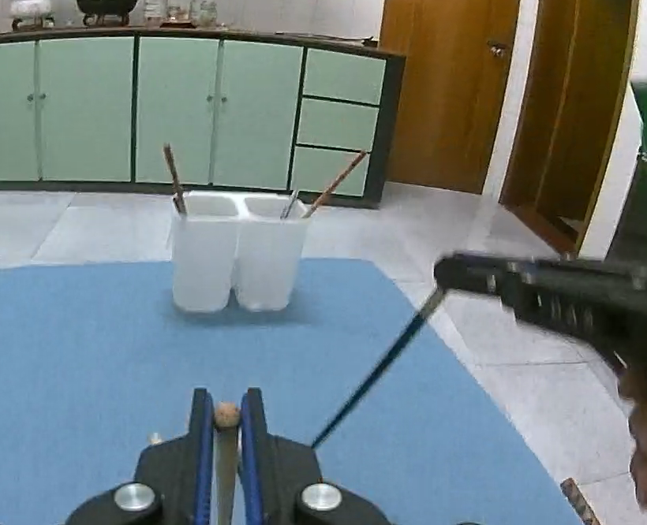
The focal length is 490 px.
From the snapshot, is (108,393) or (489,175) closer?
(108,393)

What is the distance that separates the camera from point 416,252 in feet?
6.840

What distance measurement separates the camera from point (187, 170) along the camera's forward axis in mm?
2171

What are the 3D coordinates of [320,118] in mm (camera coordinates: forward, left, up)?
(2173, -3, 661)

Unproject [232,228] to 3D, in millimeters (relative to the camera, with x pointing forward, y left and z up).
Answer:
(507, 96, 37)

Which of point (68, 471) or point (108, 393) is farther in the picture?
point (108, 393)

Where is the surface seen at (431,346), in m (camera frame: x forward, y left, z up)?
(0.579, -0.135, -0.100)

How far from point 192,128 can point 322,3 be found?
107.0cm

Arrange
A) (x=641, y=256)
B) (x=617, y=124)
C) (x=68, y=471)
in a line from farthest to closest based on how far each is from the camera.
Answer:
(x=617, y=124) > (x=641, y=256) > (x=68, y=471)

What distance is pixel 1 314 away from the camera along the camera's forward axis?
46.3 centimetres

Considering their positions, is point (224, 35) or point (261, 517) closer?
point (261, 517)

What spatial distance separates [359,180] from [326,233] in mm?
423

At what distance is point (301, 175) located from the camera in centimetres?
229.3

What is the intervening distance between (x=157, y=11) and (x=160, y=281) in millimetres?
1825

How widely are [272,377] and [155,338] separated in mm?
134

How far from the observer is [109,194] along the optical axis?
2111mm

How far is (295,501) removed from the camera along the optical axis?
78mm

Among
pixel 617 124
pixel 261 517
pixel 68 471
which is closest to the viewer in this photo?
pixel 261 517

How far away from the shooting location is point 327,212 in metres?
2.324

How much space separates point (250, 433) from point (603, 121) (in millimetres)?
3541

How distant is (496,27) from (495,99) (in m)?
0.467

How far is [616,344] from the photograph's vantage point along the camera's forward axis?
144 millimetres

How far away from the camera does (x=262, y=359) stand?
1.628ft
